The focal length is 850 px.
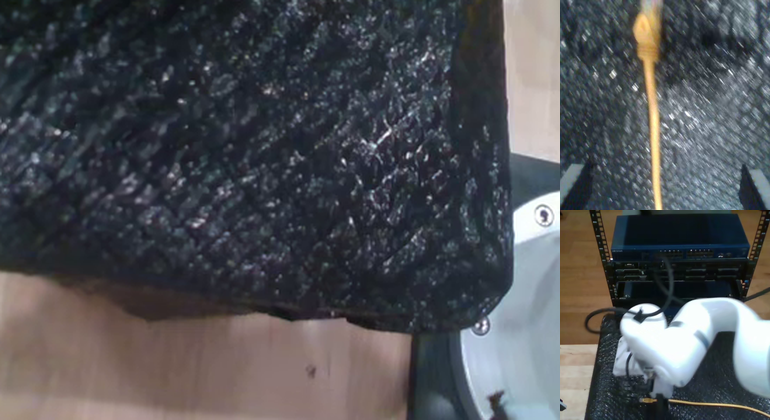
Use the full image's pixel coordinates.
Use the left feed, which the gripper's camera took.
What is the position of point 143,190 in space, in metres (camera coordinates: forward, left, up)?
(0.208, 0.033, 0.005)

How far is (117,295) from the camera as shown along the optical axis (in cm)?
28.6

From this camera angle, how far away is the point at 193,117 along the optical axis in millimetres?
214

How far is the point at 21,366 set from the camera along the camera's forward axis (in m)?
0.280

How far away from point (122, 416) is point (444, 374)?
0.122 metres

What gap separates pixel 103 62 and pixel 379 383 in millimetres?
174

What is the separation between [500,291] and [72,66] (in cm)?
13.1

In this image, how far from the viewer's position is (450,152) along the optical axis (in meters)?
0.240

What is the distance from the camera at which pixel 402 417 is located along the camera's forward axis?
1.068 ft

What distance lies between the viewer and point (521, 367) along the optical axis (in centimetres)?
32.2

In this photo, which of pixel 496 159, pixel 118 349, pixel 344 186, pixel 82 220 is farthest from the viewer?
pixel 118 349

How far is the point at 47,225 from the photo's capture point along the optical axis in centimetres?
20.1

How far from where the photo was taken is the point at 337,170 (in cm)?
22.5

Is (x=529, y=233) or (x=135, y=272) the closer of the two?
(x=135, y=272)

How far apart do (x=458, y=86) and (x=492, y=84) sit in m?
0.015

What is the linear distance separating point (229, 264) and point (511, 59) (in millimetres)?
203

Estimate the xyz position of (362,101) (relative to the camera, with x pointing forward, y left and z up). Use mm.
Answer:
(231, -22, 29)

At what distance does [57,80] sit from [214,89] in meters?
0.039

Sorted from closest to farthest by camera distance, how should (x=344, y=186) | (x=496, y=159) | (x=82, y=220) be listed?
(x=82, y=220) → (x=344, y=186) → (x=496, y=159)

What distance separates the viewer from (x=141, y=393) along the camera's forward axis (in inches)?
11.50

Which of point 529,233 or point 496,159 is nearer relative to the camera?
point 496,159

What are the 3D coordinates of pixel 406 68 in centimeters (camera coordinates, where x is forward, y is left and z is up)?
(23.9, -3.5, 4.0)
